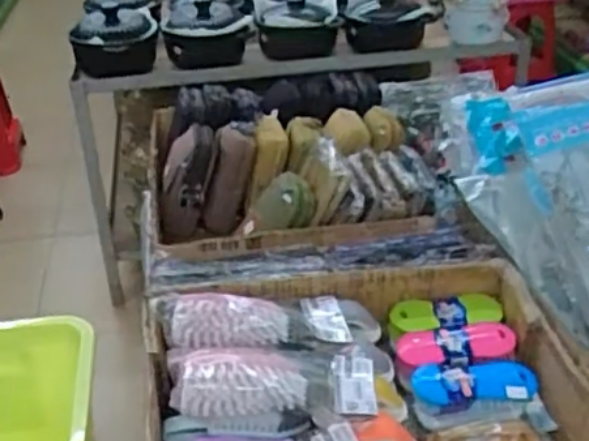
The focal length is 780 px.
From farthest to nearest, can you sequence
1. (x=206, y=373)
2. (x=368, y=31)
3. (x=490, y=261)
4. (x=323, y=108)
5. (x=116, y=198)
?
(x=116, y=198), (x=368, y=31), (x=323, y=108), (x=490, y=261), (x=206, y=373)

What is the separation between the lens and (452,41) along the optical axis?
2065 mm

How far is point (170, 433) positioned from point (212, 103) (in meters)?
0.713

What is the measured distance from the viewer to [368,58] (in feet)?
6.875

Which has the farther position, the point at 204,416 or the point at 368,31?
the point at 368,31

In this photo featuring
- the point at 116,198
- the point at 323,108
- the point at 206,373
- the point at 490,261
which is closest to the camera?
the point at 206,373

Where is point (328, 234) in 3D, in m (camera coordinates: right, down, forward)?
(0.049, 0.020, 1.146)

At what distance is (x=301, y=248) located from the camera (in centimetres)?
114.5

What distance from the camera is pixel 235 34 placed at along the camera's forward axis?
6.891ft

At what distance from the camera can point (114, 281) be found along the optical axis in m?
2.507

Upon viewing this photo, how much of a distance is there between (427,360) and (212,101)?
2.251ft

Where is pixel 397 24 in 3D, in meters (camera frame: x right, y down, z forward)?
(0.269, -0.512, 2.052)

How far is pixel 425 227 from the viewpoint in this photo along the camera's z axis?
114.6cm

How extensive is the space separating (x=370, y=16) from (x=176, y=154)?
0.959 metres

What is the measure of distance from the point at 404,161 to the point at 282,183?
0.649 ft

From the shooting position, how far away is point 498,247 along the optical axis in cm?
111.1

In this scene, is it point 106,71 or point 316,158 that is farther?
point 106,71

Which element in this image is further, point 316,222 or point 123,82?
point 123,82

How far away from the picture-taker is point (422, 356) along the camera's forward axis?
39.74 inches

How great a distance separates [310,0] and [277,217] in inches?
43.87

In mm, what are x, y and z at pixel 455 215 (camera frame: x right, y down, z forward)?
(252, -7, 1238)

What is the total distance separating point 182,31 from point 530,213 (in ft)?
4.315

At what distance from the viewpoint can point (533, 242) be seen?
109.9 cm
